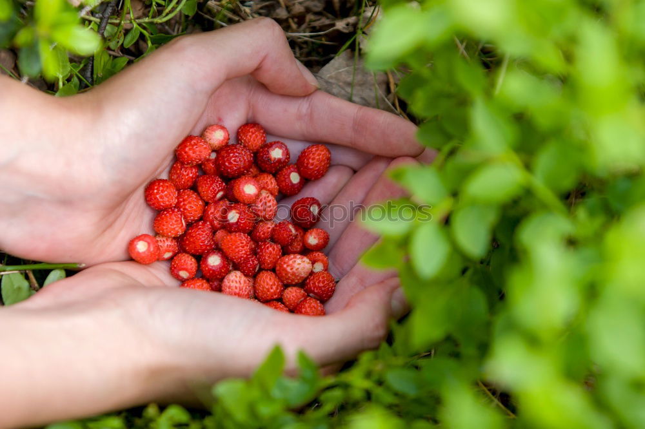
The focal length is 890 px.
What is the longest dimension of the green leaf @ (429,249)? I need it in centimeters.
2.1 cm.
Can I get the width of the green leaf @ (429,249)? I need it in centimeters.
1.5 cm.
What's the distance from my viewpoint to the green leaf @ (429,249)? I need it in centimeters.
32.6 cm.
